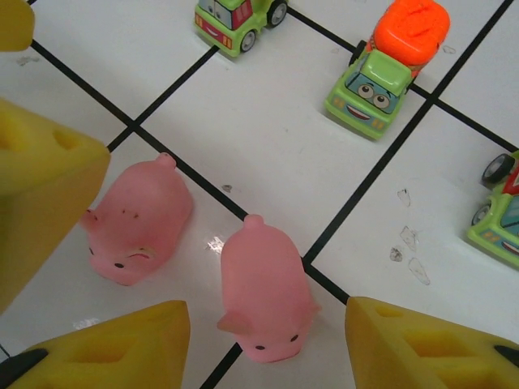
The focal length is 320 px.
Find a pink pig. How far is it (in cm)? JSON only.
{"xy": [266, 292], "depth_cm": 10.2}
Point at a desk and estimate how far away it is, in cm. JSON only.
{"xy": [268, 121], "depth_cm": 14.9}
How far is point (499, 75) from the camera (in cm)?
15.4
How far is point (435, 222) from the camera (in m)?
0.133
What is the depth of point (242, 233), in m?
0.110
